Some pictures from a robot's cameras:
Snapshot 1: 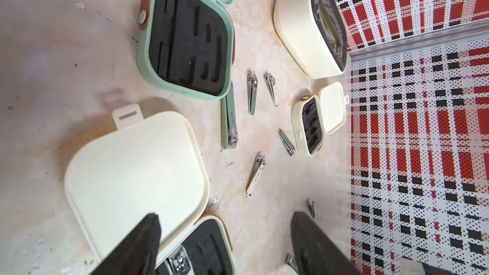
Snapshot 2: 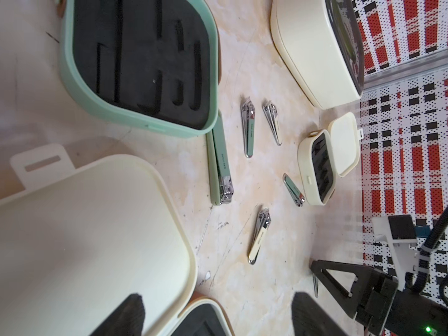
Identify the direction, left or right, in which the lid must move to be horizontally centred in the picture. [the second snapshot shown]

left

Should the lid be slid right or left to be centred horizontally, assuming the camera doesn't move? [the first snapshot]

right

